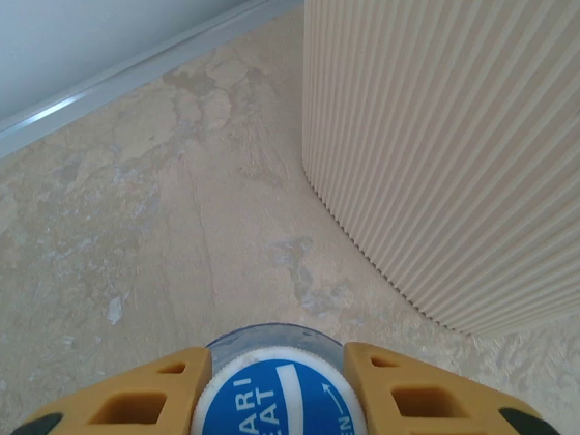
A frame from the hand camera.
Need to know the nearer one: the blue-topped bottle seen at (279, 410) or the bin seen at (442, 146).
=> The blue-topped bottle
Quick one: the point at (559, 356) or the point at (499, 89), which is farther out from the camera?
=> The point at (559, 356)
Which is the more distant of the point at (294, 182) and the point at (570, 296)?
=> The point at (294, 182)
